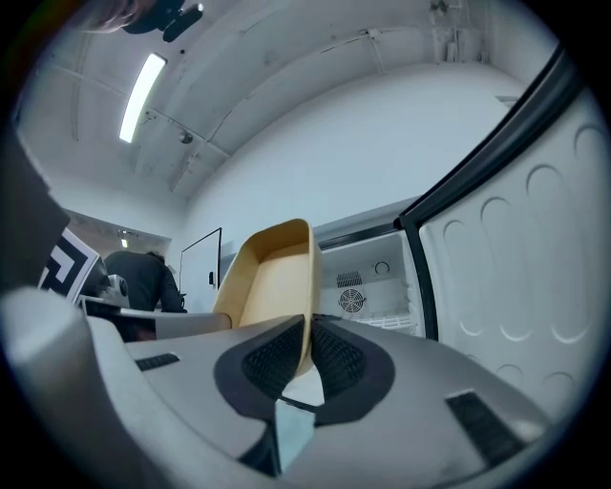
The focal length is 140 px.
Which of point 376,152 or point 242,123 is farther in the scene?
point 242,123

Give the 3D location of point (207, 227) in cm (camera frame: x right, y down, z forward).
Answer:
(-135.6, -20.3, 174.2)

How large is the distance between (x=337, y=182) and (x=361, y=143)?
359 millimetres

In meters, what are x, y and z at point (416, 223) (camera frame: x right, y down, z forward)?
(0.172, -0.029, 0.193)

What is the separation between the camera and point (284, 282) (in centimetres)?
15.7

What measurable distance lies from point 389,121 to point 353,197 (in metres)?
0.70

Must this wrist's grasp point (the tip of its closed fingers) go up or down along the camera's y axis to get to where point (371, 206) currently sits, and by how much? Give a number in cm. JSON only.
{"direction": "up", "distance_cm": 26.0}

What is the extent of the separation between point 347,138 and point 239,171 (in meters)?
1.36

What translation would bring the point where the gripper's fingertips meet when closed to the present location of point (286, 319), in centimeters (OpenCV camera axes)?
(-0.7, 0.1, -1.2)

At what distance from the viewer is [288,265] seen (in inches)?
6.64

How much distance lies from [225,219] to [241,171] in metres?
0.64

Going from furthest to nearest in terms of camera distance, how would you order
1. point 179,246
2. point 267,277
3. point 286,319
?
point 179,246 > point 267,277 > point 286,319

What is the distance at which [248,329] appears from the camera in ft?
0.24

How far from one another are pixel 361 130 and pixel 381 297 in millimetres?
1148

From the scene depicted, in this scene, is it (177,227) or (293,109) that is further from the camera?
(177,227)

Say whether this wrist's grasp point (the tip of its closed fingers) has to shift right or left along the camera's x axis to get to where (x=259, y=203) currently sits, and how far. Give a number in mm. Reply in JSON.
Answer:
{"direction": "left", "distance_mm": 427}

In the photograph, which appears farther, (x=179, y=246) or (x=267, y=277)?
(x=179, y=246)

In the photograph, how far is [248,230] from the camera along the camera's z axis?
1.25 m

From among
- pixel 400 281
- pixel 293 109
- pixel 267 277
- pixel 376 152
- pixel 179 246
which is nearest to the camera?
pixel 267 277

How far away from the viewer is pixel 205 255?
132.3cm

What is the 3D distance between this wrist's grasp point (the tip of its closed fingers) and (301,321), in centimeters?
1.1

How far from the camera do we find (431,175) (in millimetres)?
627

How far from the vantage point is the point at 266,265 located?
183 mm

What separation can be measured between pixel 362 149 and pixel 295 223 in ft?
3.33

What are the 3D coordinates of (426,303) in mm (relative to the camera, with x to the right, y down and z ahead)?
(184, 93, 175)

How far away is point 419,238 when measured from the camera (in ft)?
0.62

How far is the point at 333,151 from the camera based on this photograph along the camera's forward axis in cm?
97.6
